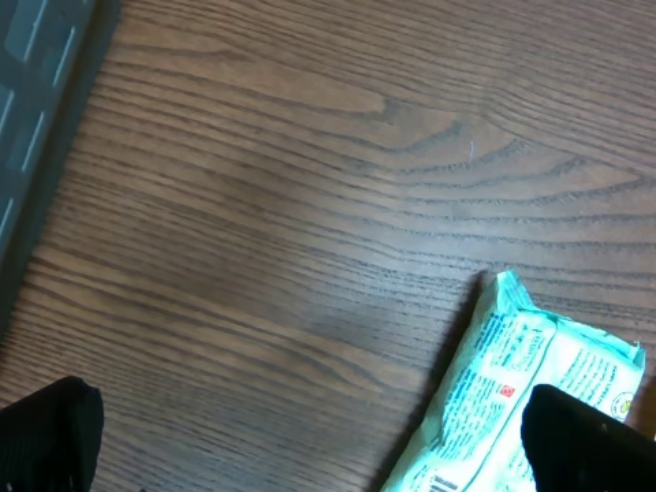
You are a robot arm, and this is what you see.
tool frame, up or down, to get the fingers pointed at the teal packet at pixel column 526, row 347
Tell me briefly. You'd move down.
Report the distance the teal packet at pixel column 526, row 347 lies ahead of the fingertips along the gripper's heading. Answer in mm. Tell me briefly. 76 millimeters forward.
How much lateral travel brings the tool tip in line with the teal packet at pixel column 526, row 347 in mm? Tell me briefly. Roughly 91 millimeters right.
